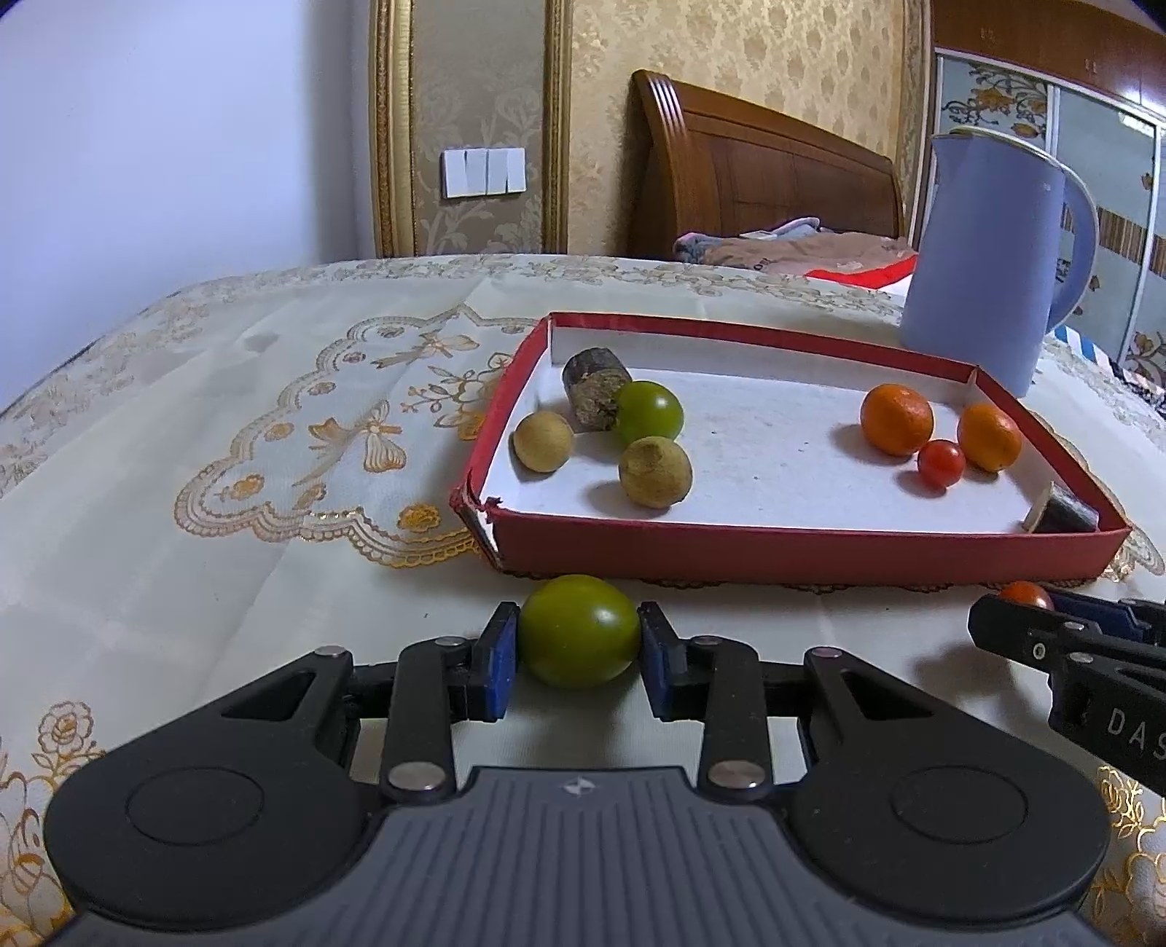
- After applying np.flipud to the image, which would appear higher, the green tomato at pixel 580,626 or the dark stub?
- The green tomato
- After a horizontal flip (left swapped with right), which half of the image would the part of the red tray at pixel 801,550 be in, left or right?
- Left
